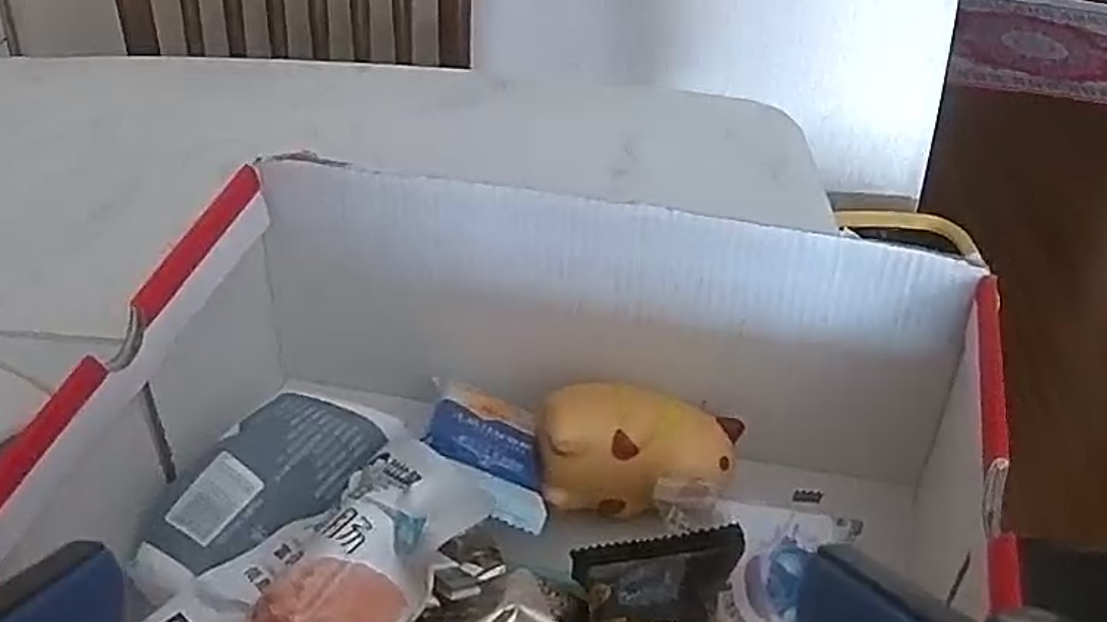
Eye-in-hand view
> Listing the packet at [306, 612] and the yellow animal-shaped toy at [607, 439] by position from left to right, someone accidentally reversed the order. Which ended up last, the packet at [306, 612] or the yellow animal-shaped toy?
the packet
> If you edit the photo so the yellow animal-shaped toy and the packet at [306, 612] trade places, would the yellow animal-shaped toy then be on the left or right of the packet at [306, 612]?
left
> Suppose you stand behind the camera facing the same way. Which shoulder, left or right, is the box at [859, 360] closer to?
right
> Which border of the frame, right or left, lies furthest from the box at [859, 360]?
left
